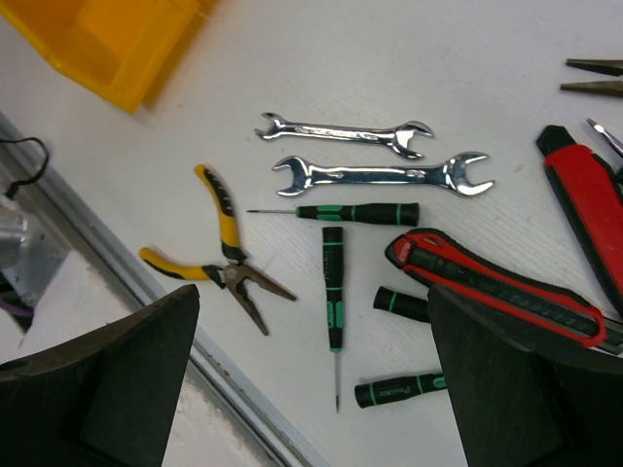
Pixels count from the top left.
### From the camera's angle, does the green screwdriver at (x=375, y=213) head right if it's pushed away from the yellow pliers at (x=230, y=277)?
yes

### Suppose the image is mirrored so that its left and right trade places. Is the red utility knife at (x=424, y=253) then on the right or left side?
left

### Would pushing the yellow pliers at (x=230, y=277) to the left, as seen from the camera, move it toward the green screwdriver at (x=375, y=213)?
no

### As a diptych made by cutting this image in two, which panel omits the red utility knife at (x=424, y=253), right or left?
left

